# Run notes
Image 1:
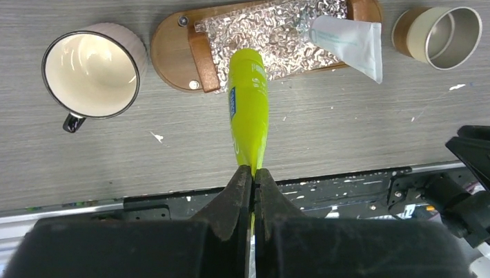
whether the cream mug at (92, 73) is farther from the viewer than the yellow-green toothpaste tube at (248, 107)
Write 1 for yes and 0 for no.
1
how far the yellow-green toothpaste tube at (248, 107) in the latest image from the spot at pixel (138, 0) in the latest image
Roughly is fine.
11 inches
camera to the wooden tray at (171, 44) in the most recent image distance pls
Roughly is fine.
14 inches
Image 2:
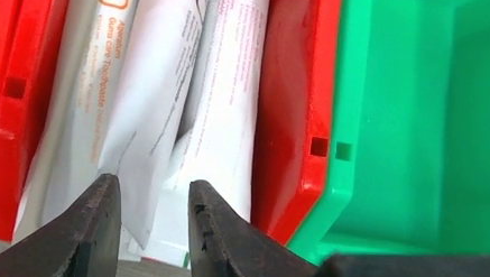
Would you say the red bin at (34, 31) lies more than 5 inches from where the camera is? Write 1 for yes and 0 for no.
1
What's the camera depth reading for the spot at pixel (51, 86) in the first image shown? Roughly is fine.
12 inches
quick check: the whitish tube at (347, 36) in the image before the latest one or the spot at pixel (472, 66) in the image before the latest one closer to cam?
The whitish tube at (347, 36) in the image before the latest one
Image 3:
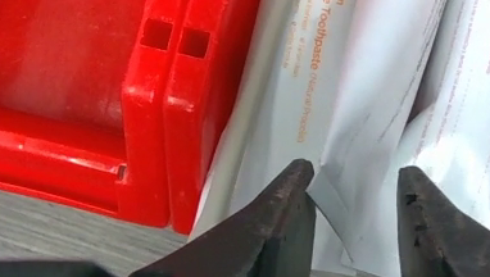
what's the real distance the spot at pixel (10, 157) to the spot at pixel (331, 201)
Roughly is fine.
4 inches
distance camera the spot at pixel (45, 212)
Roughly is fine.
9 inches
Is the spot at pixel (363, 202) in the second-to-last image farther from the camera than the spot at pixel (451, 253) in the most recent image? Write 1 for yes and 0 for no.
1
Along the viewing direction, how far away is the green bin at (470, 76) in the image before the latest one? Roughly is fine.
12 inches
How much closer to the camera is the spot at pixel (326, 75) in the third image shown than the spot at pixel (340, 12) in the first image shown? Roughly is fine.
6 inches
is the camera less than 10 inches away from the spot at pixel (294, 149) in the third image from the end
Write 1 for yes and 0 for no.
0
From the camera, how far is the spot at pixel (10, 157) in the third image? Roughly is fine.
7 inches
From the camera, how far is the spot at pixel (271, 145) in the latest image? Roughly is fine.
7 inches
